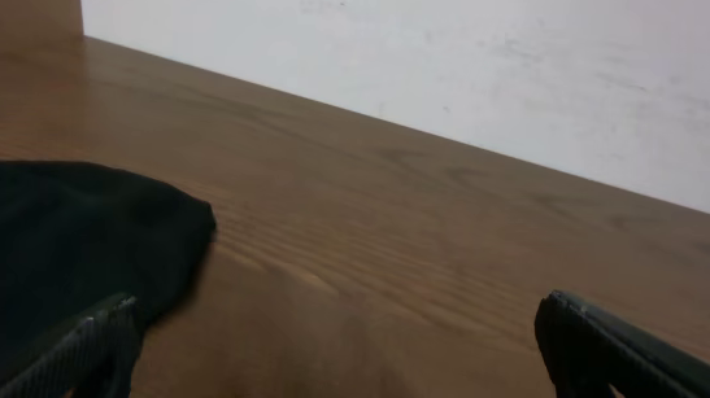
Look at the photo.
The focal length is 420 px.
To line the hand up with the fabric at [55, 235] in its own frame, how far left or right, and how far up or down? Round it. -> 17 cm left, 8 cm down
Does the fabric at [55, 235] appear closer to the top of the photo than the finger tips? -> yes
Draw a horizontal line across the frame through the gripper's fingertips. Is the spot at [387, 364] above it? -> no
